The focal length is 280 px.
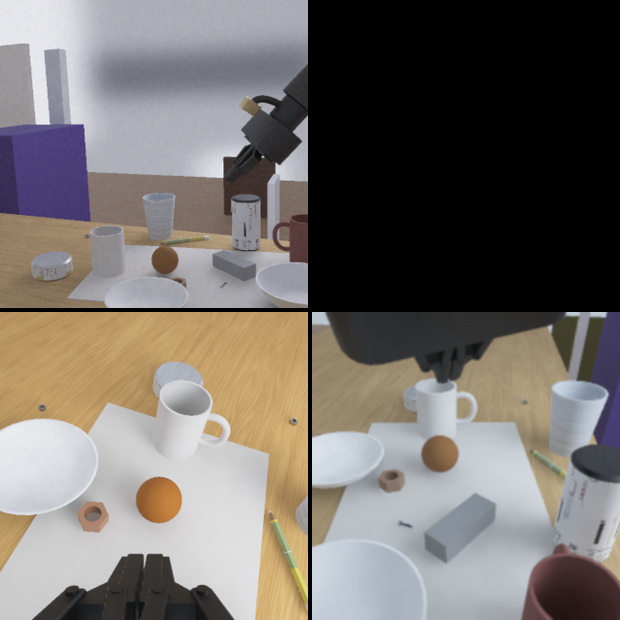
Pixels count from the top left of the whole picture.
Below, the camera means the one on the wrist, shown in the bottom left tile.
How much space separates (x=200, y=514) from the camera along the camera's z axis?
366 mm

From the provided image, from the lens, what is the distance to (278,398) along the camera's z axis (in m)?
0.532

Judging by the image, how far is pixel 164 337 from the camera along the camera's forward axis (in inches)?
23.79

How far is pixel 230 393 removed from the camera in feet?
1.715

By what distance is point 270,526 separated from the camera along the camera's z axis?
36.9 centimetres

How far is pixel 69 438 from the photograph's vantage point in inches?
15.61

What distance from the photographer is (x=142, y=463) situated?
0.405 meters

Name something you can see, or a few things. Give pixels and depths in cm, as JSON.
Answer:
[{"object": "nut", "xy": [89, 510], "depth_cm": 34.5}, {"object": "ball", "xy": [159, 500], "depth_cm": 31.3}, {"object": "mug", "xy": [181, 429], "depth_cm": 36.0}, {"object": "can", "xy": [174, 373], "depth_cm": 48.0}, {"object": "bowl", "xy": [34, 467], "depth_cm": 37.8}, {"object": "pencil", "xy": [293, 567], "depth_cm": 32.9}]

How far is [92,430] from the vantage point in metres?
0.430
